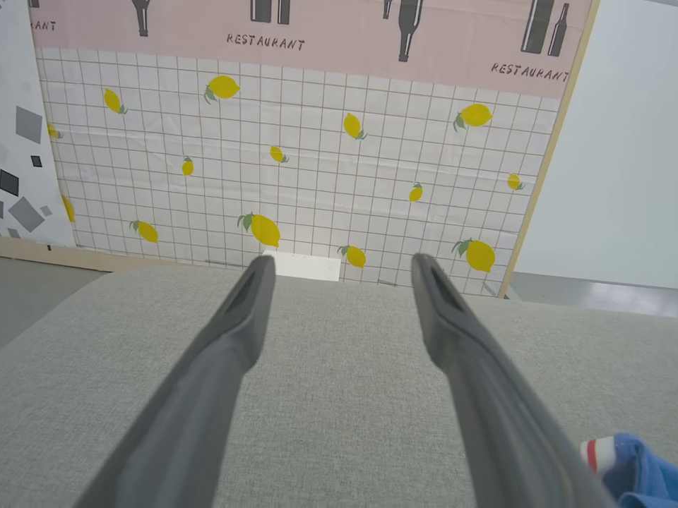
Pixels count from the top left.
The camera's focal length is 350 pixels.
For this image, determine the depth of the spot at pixel (275, 343). Tell me briefly. The camera is 12.6 in from the spot at pixel (275, 343).
Range to the spot at pixel (633, 41)? Tell me briefly. 33.7 in, roughly.
The spot at pixel (447, 441) further away than the spot at pixel (1, 307)? no
Along the viewing direction, how far away is the spot at pixel (606, 39)? Tell me briefly. That's 33.7 in.
i need the depth for the spot at pixel (459, 29)
Tell me briefly. It's 28.3 in away.
